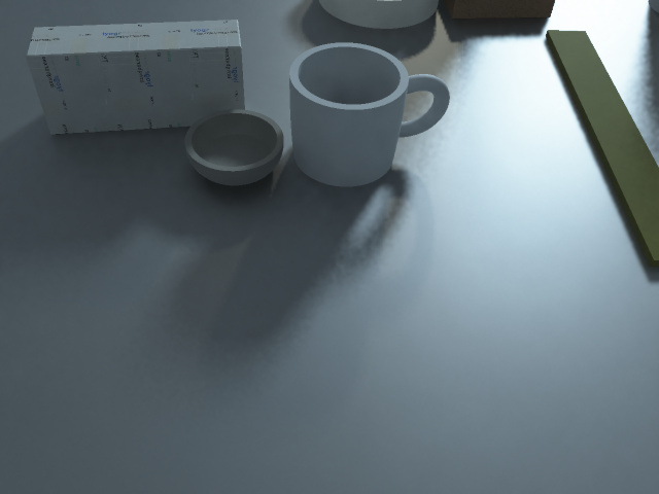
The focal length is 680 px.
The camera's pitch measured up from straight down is 43°.
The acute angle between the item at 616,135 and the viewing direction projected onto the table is 4°.
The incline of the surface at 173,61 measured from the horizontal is 90°.
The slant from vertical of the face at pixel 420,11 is 0°.
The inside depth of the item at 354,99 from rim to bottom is 57 mm.
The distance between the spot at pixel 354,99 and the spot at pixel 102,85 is 159 mm.
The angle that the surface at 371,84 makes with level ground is 88°.
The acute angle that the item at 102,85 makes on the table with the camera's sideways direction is 9°.
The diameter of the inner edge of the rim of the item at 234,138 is 52 mm.
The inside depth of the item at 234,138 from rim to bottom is 14 mm.
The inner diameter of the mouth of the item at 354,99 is 60 mm.
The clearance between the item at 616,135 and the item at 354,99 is 109 mm.
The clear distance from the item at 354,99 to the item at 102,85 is 36 mm.
